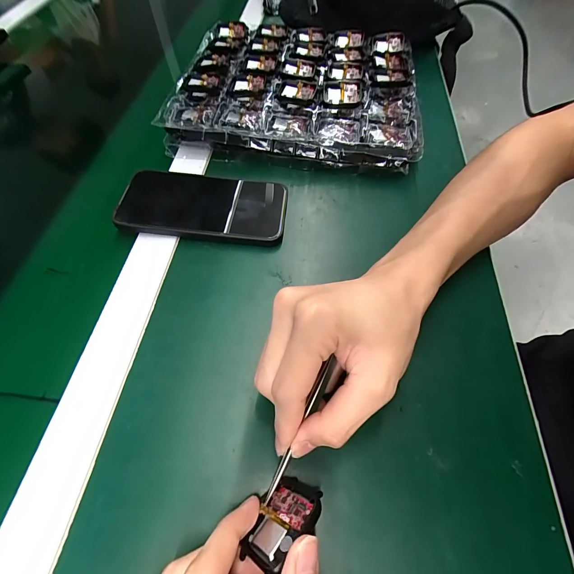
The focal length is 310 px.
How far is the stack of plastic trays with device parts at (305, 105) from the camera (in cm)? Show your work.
Edge pixels: (151, 122), (424, 143)
Actual size ~ 35.2 cm
Size in pixels = sqrt((424 - 151)**2 + (143 - 122)**2) = 274 px
Depth = focal length * actual size / size in pixels = 310 * 35.2 / 274 = 39.8 cm
